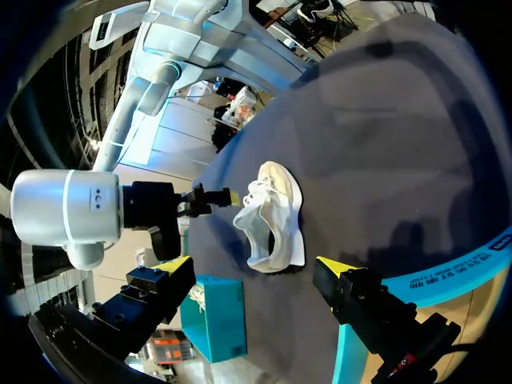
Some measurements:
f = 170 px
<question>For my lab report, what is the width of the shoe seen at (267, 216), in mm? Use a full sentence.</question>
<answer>The span of the shoe seen at (267, 216) from edge to edge is 143 mm.</answer>
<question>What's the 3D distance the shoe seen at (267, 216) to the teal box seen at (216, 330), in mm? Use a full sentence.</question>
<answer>The teal box seen at (216, 330) lies at a distance from the shoe seen at (267, 216) of about 401 mm.</answer>
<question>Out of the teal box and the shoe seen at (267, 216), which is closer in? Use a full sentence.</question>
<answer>In this photo, of the teal box and the shoe seen at (267, 216), the one closer to the camera is the shoe.</answer>
